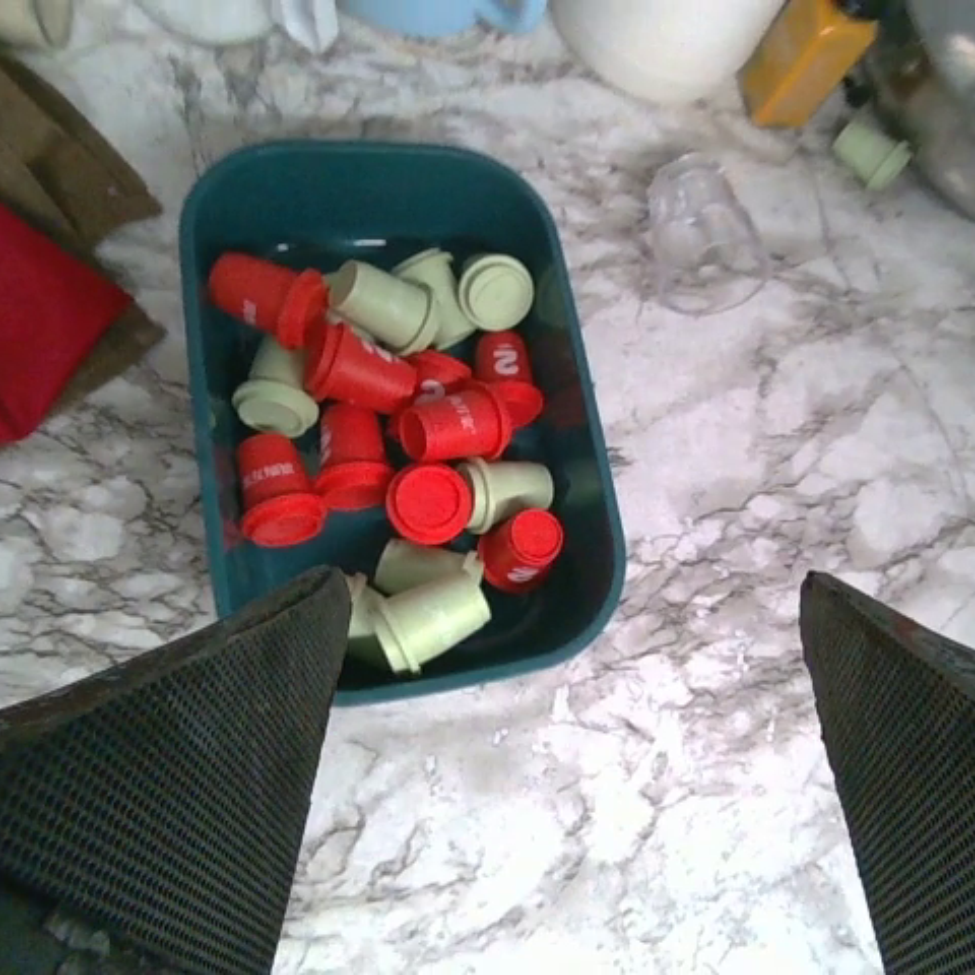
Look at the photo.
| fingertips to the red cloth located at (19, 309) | 30.4 cm |
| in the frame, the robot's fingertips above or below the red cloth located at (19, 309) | below |
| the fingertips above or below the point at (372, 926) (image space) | above |
